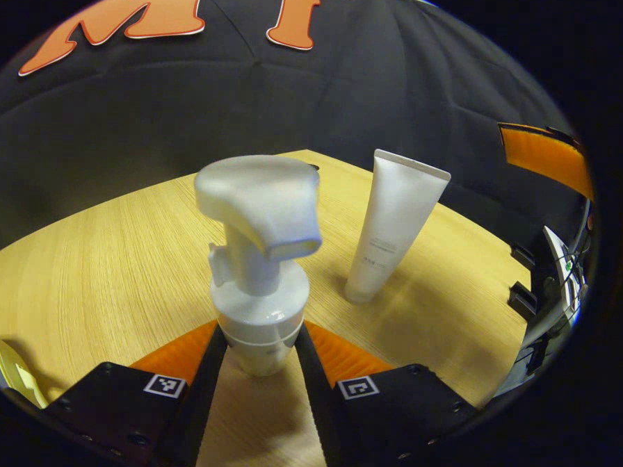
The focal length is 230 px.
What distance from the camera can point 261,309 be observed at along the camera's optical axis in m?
0.09

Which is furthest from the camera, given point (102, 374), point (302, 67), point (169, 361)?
point (302, 67)

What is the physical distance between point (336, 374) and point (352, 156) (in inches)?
23.41

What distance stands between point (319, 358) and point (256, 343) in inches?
1.31

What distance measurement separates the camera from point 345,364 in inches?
3.60

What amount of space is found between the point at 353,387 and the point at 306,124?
0.55 metres

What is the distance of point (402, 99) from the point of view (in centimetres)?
46.0

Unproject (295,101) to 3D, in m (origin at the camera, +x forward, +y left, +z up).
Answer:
(0.429, 0.019, 0.341)

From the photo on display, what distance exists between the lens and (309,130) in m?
0.49

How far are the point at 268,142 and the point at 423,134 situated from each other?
0.46 metres

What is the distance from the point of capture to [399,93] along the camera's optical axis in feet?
1.46

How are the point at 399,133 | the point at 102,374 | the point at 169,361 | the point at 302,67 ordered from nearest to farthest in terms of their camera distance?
the point at 102,374 < the point at 169,361 < the point at 302,67 < the point at 399,133

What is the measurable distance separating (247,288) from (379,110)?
1.944ft

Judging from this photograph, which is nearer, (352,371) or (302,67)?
(352,371)

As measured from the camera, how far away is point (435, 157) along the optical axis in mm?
626

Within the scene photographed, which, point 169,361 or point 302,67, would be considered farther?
point 302,67

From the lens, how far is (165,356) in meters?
0.08

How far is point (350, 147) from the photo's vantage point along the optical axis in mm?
556

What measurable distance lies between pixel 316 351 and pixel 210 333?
0.06m

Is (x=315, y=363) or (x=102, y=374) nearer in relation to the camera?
(x=102, y=374)

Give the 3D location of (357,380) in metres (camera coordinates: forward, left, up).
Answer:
(0.070, -0.023, -0.066)

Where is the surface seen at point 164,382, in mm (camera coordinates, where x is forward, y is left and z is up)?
(52, 50, -66)

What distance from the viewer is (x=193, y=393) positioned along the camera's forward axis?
0.05 metres
